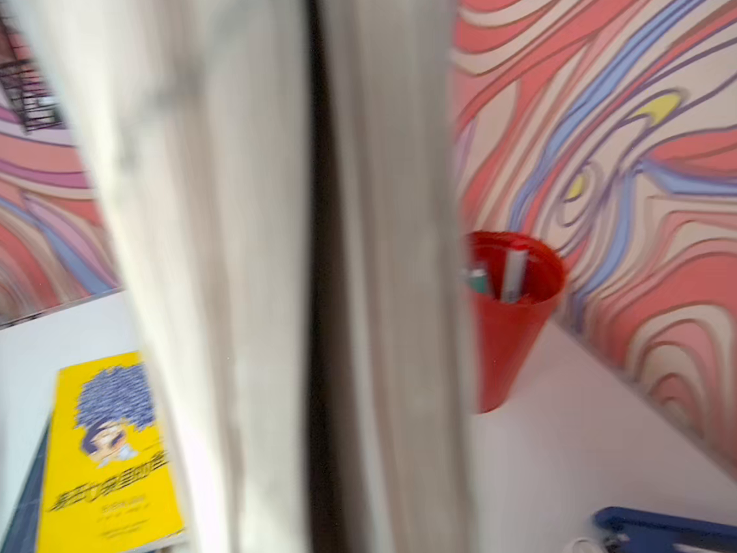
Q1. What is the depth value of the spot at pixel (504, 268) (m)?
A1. Approximately 0.504 meters

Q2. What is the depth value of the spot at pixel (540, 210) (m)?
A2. Approximately 0.668 meters

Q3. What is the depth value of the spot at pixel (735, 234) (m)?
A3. Approximately 0.506 meters

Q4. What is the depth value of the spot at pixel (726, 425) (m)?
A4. Approximately 0.538 meters

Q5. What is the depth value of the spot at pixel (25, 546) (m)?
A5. Approximately 0.324 meters

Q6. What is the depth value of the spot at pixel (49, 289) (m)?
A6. Approximately 0.571 meters

